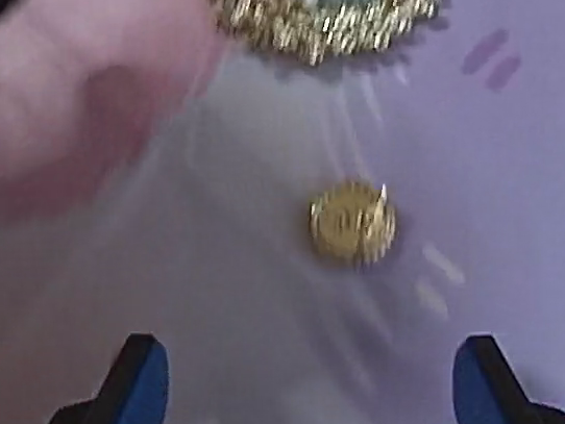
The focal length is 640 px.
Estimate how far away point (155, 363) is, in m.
0.113
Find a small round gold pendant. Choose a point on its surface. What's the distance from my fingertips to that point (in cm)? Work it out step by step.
Where the fingertips would meet: at (315, 358), depth ≈ 12.9 cm
Small round gold pendant: at (352, 224), depth ≈ 14.5 cm
Ahead = object depth - fingertip depth = 14.5 - 12.9 = 1.6 cm
Right of the fingertips ≈ 0.9 cm
Down from the fingertips ≈ -2.7 cm
Distance = √(ahead² + right² + down²) = √(1.6² + 0.9² + (-2.7)²) = 3.3 cm
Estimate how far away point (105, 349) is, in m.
0.146
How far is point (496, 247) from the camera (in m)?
0.141
